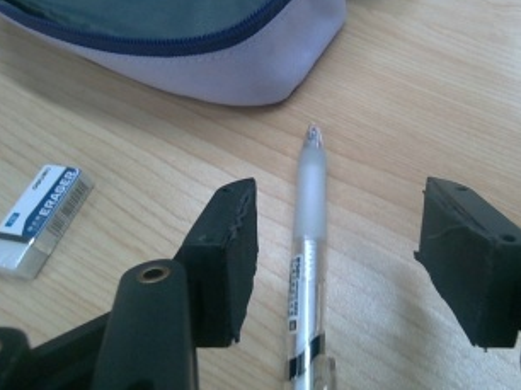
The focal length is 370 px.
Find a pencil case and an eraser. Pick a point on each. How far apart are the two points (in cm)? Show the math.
Pencil case: at (220, 41), depth ~ 13.7 cm
Eraser: at (28, 234), depth ~ 13.2 cm
Offset in the image plane ~ 9.8 cm
Depth offset = 13.7 - 13.2 = 0.5 cm
Straight-line distance = sqrt(offset in the image plane**2 + depth offset**2) = sqrt(9.8**2 + 0.5**2) = 9.8 cm
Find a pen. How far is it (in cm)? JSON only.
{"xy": [310, 367], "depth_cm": 10.5}
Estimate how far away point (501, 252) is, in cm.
6.8
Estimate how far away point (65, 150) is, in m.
0.168
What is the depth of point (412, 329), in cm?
11.4
